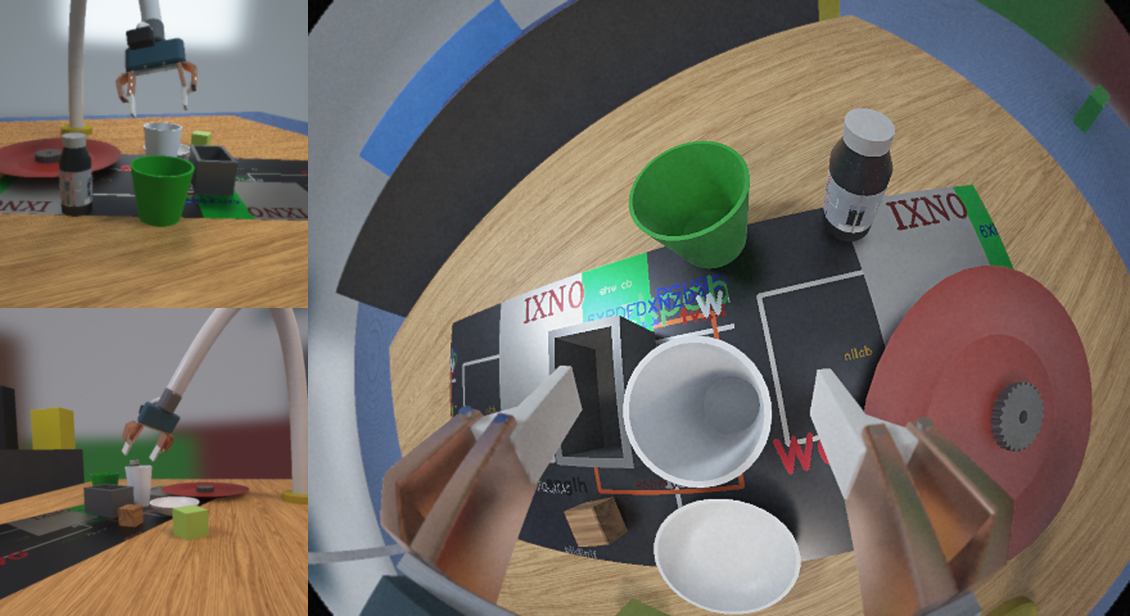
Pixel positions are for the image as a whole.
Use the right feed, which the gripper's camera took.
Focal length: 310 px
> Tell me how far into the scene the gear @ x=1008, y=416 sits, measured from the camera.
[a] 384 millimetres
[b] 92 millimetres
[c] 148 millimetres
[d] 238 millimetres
c
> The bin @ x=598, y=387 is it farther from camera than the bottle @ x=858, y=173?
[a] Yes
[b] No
a
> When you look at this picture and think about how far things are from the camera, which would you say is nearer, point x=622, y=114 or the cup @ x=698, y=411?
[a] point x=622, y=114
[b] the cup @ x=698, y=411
b
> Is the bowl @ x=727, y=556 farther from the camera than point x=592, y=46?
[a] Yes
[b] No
b
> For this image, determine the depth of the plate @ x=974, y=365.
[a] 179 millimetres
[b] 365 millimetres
a
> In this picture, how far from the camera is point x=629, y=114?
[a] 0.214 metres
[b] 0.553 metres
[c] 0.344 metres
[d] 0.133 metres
c
